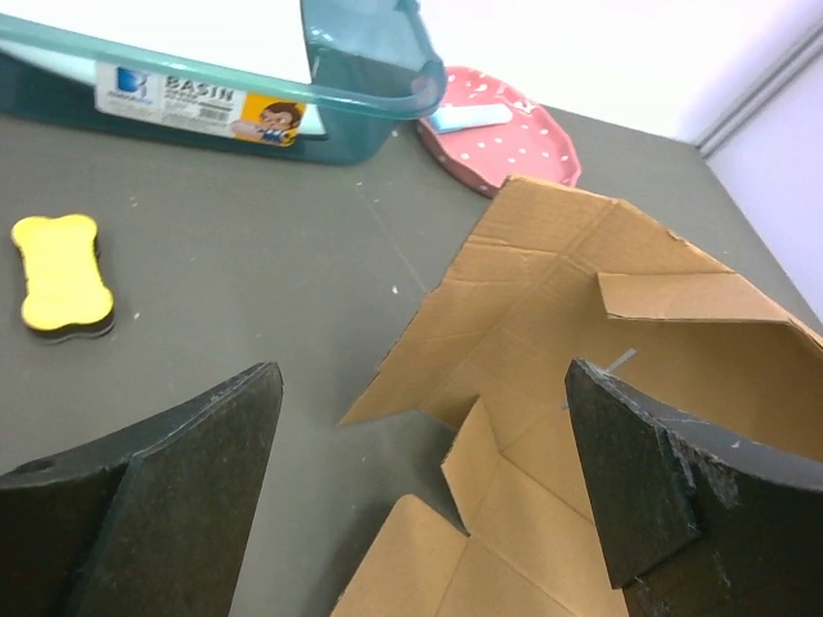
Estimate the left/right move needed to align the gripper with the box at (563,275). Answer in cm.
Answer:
6.6 cm right
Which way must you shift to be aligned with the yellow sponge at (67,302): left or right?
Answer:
Left
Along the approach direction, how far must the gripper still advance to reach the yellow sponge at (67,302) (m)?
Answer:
0.082 m
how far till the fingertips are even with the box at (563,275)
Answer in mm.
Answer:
81 mm
